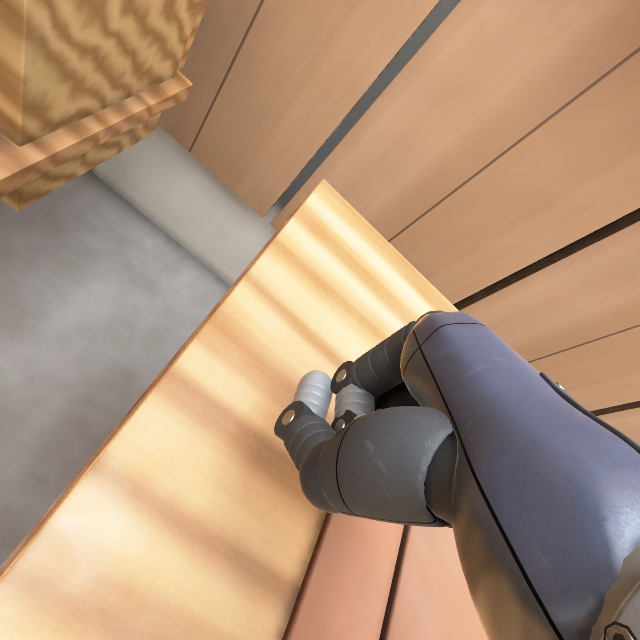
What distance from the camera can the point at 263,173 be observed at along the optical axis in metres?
0.804

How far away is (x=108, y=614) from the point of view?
14.4 centimetres

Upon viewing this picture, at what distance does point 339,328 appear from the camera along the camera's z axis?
271 millimetres

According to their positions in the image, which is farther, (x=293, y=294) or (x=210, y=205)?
(x=210, y=205)

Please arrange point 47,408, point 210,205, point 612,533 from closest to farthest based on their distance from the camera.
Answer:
1. point 612,533
2. point 47,408
3. point 210,205

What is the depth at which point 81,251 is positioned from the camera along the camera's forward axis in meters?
0.974

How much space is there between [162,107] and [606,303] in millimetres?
816

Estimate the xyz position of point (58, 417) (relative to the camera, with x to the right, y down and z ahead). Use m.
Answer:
(-0.535, 0.199, 0.813)

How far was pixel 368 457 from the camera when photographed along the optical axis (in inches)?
3.96

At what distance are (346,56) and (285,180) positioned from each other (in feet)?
0.822

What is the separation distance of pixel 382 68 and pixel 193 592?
67.7cm

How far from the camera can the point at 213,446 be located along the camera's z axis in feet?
0.623

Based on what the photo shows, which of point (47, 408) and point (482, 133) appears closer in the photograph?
point (482, 133)

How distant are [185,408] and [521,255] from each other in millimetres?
704

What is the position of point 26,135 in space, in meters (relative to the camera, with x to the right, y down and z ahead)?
(-0.301, -0.189, 0.408)

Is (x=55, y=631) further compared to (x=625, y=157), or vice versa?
(x=625, y=157)

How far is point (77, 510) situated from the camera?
151mm

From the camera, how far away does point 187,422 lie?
0.615 feet

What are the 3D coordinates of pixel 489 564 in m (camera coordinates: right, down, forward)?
(0.030, 0.043, 0.069)

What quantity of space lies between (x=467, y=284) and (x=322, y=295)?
613mm

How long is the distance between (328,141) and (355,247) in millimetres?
544

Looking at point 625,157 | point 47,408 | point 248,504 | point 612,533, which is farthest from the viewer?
point 47,408

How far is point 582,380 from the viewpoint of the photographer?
2.842 ft
